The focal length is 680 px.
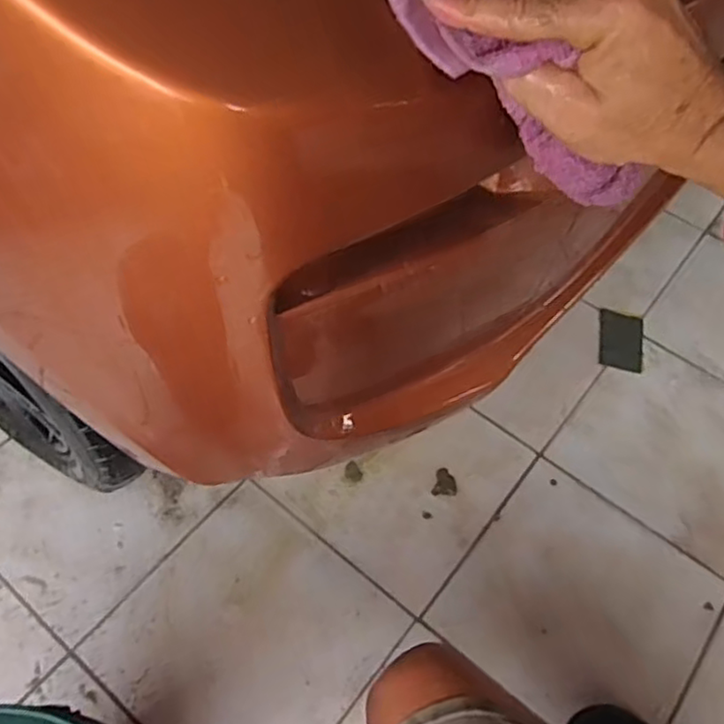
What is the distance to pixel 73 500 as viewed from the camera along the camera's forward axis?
911mm

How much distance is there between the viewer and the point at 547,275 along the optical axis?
937 millimetres

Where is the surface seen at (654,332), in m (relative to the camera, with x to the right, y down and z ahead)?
(0.484, -0.049, 1.122)

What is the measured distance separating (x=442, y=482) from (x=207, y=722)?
42.0cm

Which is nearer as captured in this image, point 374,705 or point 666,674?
point 374,705

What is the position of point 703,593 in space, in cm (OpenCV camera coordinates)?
(44.5, 30.2, 88.3)

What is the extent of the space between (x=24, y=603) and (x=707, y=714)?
0.842 metres

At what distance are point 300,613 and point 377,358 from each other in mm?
340

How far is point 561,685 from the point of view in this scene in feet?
2.675

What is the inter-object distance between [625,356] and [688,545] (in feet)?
0.996

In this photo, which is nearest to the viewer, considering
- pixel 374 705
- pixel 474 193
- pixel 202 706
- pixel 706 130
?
pixel 706 130

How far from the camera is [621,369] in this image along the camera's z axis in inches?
42.09

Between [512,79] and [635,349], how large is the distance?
0.848m

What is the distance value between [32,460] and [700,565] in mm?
922

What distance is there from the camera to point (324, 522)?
0.919 meters

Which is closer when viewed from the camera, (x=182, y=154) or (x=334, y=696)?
(x=182, y=154)

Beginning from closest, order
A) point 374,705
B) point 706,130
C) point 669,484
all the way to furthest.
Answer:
point 706,130
point 374,705
point 669,484

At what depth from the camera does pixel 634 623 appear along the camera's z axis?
2.887ft

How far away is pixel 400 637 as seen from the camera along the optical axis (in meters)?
0.837

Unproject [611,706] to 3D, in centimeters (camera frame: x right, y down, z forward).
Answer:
(28.8, 39.8, 78.3)

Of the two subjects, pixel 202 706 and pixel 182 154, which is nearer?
pixel 182 154

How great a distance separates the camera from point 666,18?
1.003ft

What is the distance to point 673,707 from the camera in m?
0.811
